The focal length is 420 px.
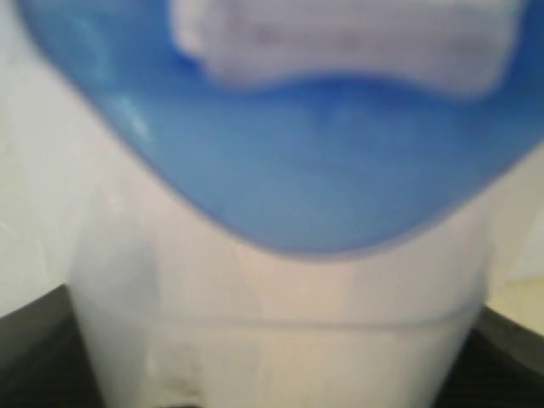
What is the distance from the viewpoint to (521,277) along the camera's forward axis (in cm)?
17.3
